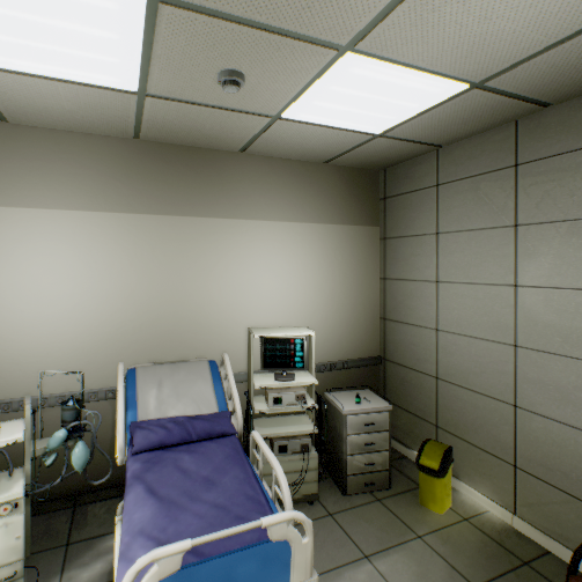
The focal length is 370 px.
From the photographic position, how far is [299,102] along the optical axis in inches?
102

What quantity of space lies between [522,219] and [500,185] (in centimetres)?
36

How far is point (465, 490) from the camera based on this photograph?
358cm

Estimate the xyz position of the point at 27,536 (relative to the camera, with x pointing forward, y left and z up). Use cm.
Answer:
(261, 181, -167)

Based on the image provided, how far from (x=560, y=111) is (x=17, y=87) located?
12.4ft

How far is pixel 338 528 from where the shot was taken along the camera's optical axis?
123 inches

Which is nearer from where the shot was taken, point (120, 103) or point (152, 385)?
point (120, 103)

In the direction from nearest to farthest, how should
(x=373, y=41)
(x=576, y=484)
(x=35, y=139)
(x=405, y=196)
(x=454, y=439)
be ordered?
(x=373, y=41) < (x=576, y=484) < (x=35, y=139) < (x=454, y=439) < (x=405, y=196)

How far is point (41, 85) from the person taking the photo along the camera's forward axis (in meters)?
2.29

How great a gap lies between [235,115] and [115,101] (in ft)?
2.84

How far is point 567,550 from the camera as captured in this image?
9.22 feet

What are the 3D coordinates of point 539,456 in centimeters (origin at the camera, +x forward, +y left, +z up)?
(296, -189, -125)

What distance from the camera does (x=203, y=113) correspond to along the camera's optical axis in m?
2.77

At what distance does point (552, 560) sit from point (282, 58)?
3.85 metres

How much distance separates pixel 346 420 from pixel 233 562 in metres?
1.98

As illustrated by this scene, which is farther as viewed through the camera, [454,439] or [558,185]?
[454,439]

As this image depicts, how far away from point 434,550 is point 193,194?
11.8ft

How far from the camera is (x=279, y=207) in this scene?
13.1 ft

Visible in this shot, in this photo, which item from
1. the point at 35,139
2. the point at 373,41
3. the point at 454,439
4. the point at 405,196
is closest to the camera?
the point at 373,41

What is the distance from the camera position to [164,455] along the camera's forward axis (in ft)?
8.11

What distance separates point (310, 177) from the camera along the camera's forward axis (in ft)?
13.5

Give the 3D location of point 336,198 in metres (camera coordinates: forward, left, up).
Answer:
(4.28, -0.52, 1.09)

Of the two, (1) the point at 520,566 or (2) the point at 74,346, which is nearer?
(1) the point at 520,566
